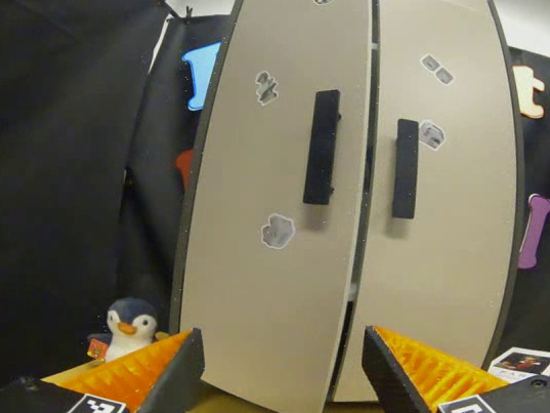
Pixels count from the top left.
Tell me if the surface at column 331, row 200 is beyond 94cm from the camera.
Answer: No.
Distance from the surface at column 428, row 85 to the surface at column 229, row 169?
Answer: 32.6cm.
Estimate the camera's range to the surface at column 327, row 253.
Answer: 39.9cm.
Is the surface at column 511, row 264 less than 92cm away from where the picture was taken?
Answer: Yes.
How far back from the lens is the surface at column 229, row 169?
Answer: 48.2cm.
What's the range from the camera to the surface at column 428, row 85?
Answer: 41.3cm.
Estimate the distance between the camera and the surface at column 425, row 76.
Answer: 41.3cm.
Depth to the surface at column 260, row 380, please.
Answer: 41.8cm.
